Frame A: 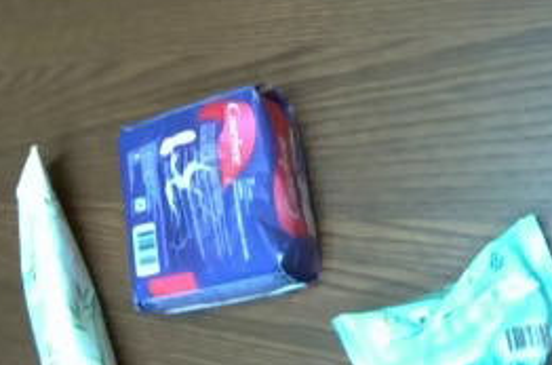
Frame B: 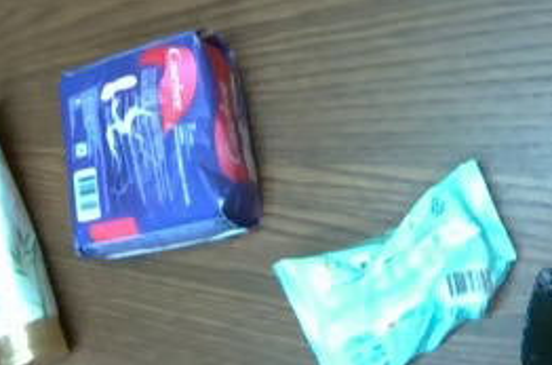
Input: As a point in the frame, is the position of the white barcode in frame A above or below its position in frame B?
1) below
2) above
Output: 1
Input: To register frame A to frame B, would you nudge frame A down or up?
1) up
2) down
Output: 1
